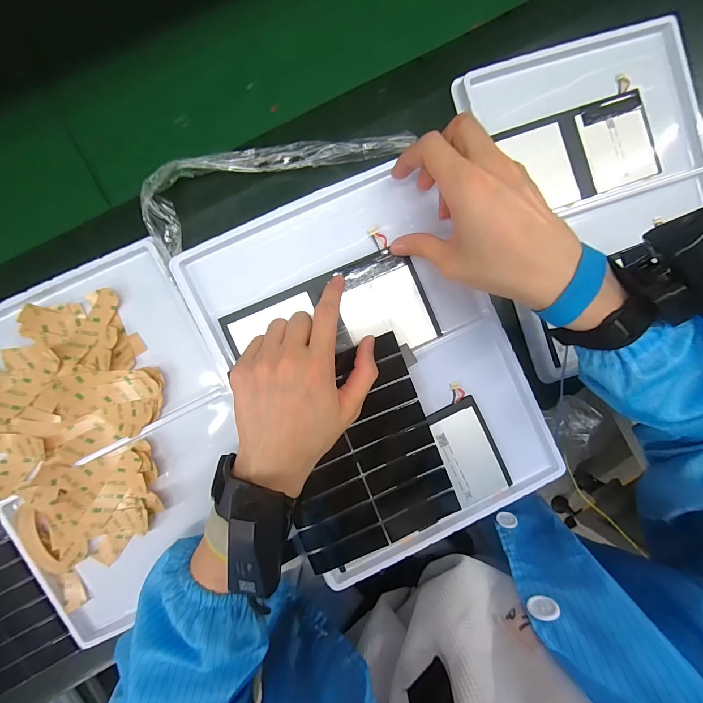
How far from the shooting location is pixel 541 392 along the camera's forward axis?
0.36m

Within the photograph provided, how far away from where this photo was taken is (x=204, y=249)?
0.27 m

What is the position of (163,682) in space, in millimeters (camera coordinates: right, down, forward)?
(-130, 230, 228)

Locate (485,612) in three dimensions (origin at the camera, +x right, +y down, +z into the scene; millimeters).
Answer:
(100, 195, 245)

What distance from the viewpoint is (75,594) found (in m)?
0.31

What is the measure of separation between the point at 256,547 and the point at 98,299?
0.27 metres

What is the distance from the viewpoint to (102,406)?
0.999ft

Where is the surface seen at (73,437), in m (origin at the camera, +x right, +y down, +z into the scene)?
(-0.252, 0.078, 0.297)

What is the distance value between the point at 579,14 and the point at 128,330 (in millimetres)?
584

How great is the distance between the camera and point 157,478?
1.014 ft

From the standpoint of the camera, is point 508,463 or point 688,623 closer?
point 688,623

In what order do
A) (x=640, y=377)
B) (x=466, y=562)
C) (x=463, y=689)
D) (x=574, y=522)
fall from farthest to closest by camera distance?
(x=574, y=522)
(x=466, y=562)
(x=640, y=377)
(x=463, y=689)

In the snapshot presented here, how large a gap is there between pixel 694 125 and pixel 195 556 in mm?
644

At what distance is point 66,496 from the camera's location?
0.29 meters

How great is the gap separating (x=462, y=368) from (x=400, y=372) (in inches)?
2.46

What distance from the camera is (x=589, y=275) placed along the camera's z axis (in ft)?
0.68

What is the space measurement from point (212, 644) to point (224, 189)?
374 millimetres

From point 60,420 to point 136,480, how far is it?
86 millimetres

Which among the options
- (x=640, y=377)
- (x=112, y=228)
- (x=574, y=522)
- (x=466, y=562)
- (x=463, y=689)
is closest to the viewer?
(x=463, y=689)

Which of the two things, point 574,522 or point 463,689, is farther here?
point 574,522

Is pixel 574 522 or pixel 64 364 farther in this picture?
pixel 574 522

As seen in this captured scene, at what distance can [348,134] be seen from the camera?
33.8 cm

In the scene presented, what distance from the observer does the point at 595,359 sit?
0.24 metres
